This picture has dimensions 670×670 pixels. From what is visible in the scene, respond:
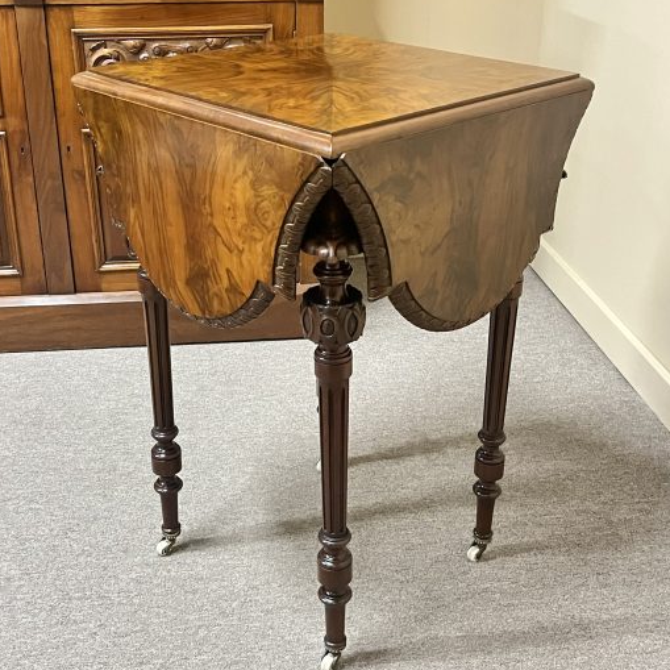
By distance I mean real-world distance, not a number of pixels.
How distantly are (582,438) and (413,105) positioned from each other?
1.13 metres

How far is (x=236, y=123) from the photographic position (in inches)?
46.6

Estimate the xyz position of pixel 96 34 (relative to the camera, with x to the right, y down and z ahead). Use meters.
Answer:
(-0.56, -0.70, 2.17)

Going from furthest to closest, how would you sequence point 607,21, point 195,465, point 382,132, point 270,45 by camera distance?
point 607,21 > point 195,465 > point 270,45 > point 382,132

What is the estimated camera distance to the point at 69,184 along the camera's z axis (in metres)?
2.33

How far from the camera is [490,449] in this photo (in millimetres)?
1664

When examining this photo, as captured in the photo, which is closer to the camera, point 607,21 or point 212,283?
point 212,283

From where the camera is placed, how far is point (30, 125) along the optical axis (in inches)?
88.5

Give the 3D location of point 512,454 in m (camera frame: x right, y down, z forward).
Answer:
(0.39, 0.26, 2.04)

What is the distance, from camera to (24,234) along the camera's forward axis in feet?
7.73

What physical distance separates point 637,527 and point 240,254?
1025 mm

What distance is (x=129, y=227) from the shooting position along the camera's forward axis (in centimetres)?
149

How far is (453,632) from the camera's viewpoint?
5.14 feet

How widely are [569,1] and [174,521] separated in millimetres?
1846

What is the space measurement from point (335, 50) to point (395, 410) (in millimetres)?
914

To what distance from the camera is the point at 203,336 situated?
99.2 inches

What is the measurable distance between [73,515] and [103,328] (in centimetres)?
73

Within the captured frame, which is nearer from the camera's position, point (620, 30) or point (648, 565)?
point (648, 565)

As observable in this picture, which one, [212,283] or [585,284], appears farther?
[585,284]

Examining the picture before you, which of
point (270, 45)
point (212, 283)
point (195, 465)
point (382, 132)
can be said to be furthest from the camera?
point (195, 465)

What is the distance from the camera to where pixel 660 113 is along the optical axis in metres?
2.16

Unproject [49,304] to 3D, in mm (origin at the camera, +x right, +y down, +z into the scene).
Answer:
(-740, -79, 2416)

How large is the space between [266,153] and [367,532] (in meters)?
0.90
